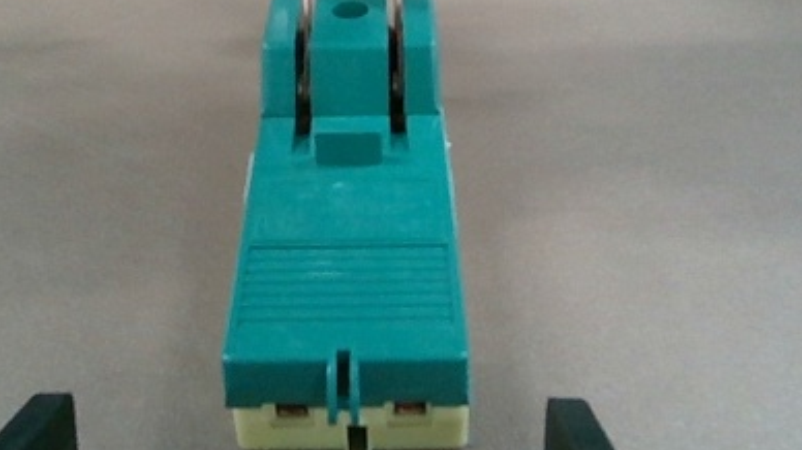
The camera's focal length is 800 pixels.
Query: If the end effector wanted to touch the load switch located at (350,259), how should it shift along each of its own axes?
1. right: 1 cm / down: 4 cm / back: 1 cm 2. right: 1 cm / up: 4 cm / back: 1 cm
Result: 2
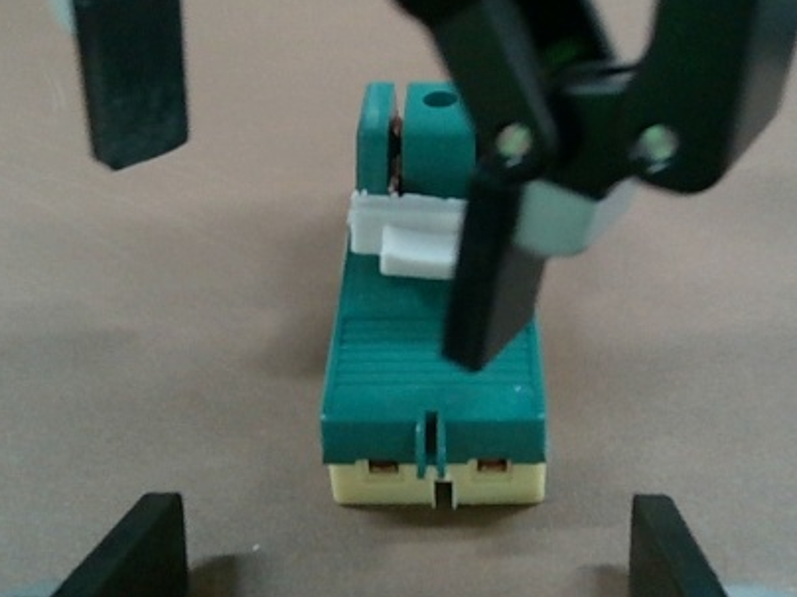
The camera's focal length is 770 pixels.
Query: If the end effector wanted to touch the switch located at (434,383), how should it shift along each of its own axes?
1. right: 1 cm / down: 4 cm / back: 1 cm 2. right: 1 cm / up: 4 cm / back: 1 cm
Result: 2
